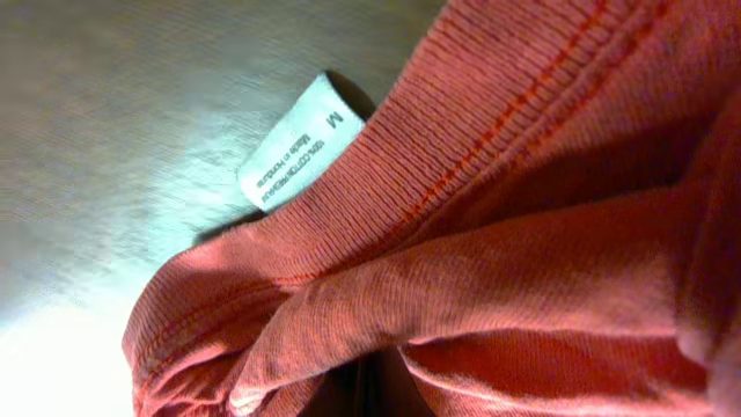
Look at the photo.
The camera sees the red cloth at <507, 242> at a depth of 6.8 centimetres.
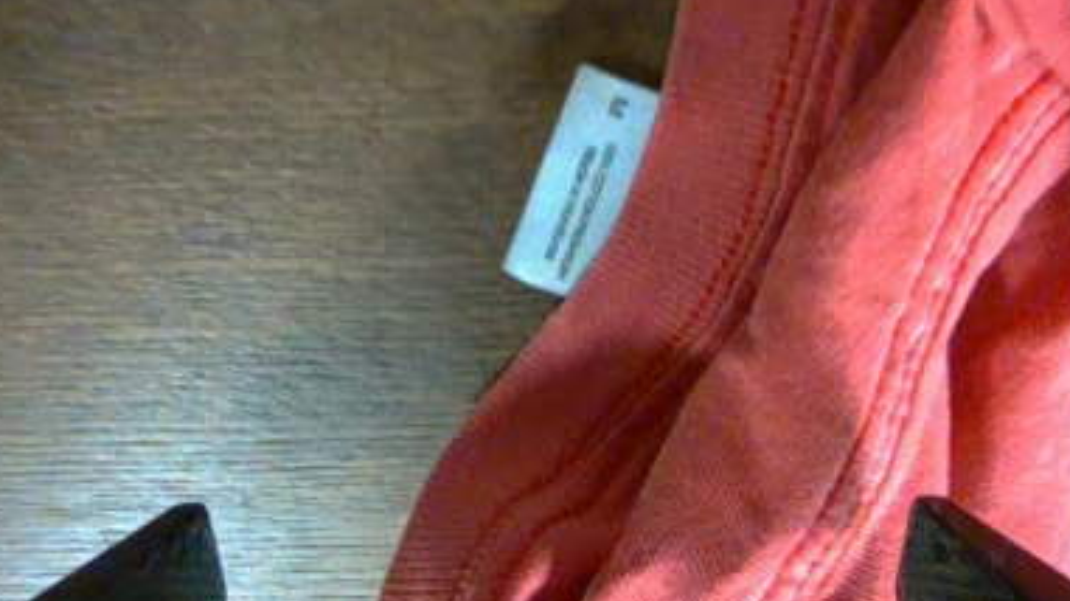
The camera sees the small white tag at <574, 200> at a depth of 13.3 centimetres.
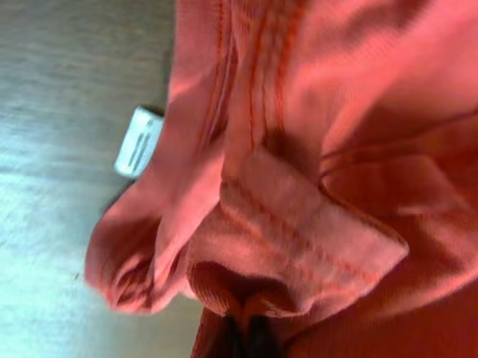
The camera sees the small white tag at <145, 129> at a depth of 15.3 centimetres.
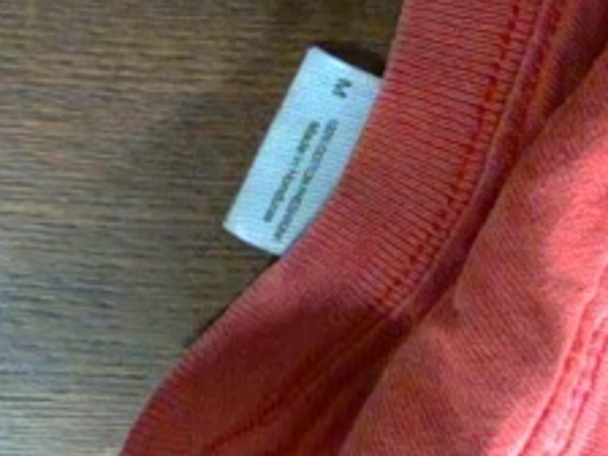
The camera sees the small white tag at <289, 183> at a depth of 14.1 centimetres.
